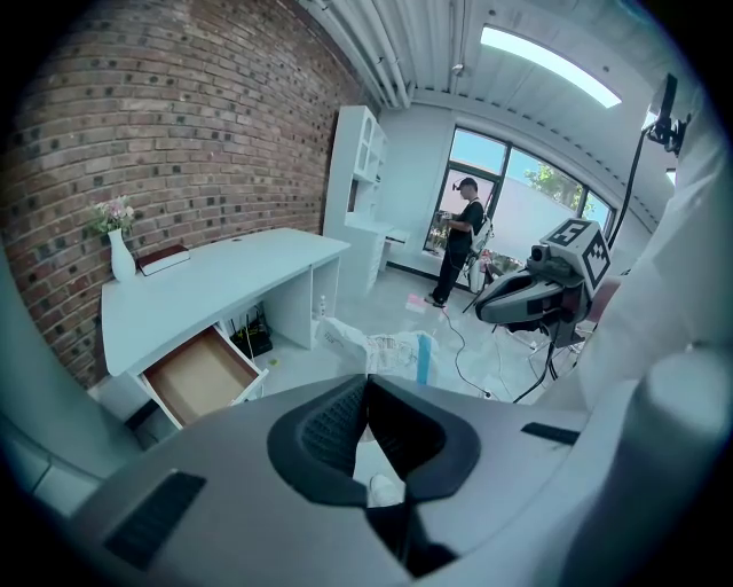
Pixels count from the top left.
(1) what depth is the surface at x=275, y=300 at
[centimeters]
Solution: 121.6 cm
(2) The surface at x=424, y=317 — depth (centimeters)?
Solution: 205.5 cm
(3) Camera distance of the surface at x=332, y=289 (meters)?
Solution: 1.380 m
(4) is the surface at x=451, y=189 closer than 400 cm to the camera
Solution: Yes
